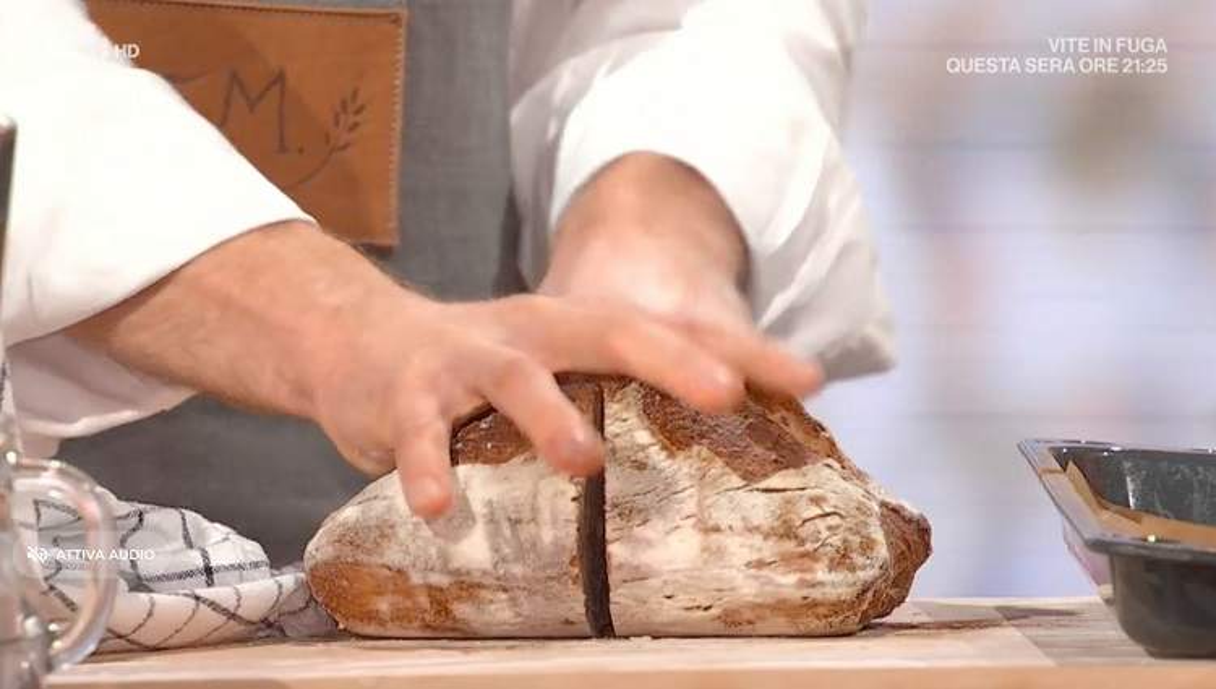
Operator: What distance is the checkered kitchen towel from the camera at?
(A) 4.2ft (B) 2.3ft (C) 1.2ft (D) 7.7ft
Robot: A
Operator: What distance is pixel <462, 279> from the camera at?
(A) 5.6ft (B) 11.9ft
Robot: A
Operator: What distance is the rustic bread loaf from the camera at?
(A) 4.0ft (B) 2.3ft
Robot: A
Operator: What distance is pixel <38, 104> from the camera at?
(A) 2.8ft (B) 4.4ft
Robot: B
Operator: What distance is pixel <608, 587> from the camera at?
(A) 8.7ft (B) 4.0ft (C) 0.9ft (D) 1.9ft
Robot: B
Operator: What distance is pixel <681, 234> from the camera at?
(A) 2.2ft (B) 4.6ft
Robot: B
